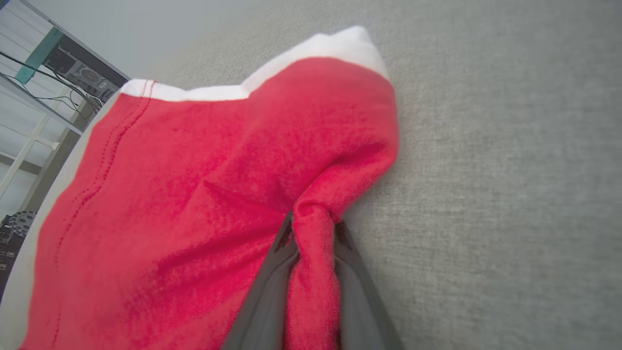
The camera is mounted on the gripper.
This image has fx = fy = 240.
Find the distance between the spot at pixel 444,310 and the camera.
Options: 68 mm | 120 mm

68 mm

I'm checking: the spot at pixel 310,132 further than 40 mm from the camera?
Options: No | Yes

Yes

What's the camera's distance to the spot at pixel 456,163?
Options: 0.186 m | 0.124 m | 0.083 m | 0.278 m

0.083 m

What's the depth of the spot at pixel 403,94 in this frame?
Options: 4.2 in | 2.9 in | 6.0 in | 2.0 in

4.2 in

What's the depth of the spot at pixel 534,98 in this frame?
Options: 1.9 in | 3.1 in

3.1 in

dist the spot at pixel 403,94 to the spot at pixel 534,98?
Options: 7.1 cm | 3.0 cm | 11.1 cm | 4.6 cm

4.6 cm

